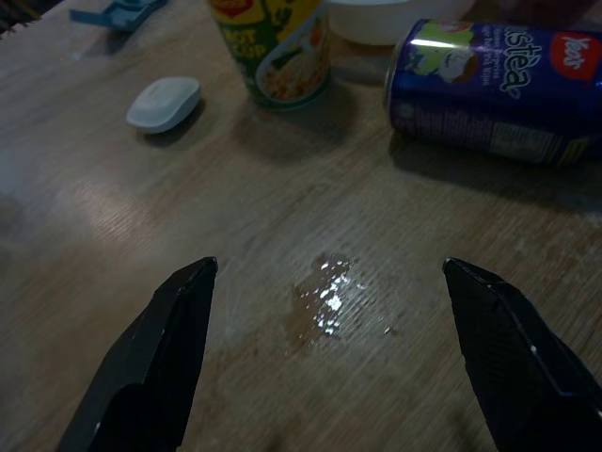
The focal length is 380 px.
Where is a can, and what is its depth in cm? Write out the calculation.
Pixel: (502, 89)
Edges: (490, 152), (501, 24)
Size in the image = √((501 - 490)² + (152 - 24)²) = 128 px
Physical size ≈ 6.6 cm
Distance = focal length × physical size / size in the image = 380 × 6.6 / 128 = 19.6 cm
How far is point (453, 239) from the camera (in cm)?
19.4
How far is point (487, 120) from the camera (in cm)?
19.6
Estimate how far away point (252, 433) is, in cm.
16.1
